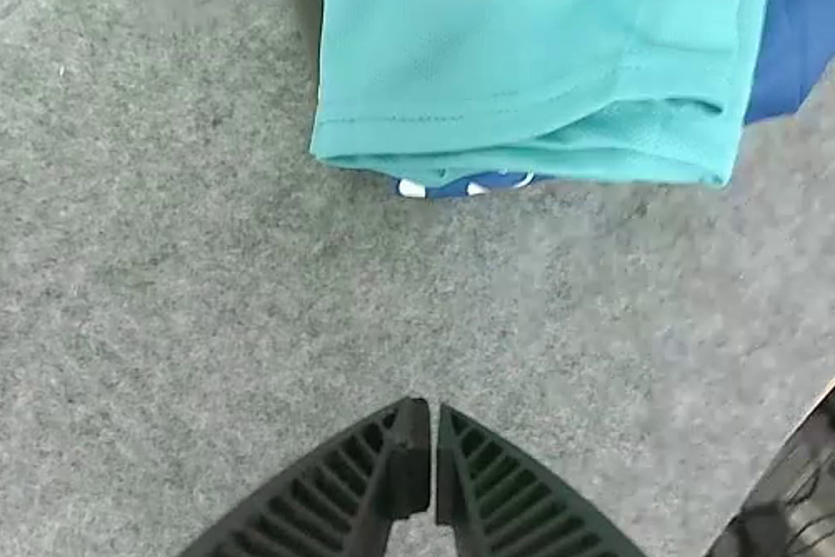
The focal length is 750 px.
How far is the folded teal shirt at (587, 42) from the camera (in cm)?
22.9
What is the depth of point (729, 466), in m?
0.28
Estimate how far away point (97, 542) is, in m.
0.26
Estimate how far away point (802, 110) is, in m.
0.30
